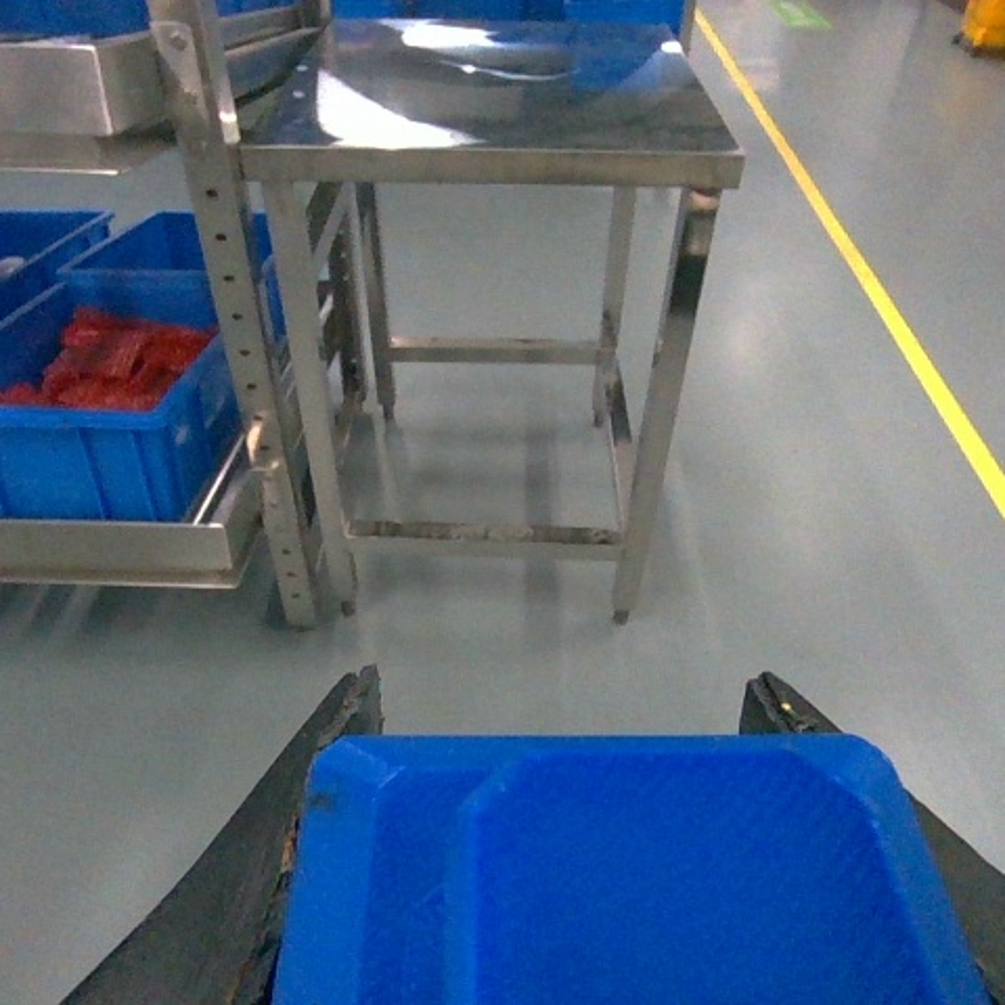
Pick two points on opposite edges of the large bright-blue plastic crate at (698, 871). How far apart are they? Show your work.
True size ≈ 4.9 cm
Opposite edges: (296, 871), (934, 871)
Size in the image = 934 − 296 = 638 px
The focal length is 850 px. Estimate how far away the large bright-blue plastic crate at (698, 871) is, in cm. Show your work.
Distance = focal length × true size ÷ size in the image = 850 × 4.9 ÷ 638 = 6.5 cm
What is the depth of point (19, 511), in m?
1.087
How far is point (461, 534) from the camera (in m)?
1.313
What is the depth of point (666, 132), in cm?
94.5
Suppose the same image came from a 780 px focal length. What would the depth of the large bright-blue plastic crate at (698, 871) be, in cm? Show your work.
Distance = focal length × true size ÷ size in the image = 780 × 4.9 ÷ 638 = 6.0 cm
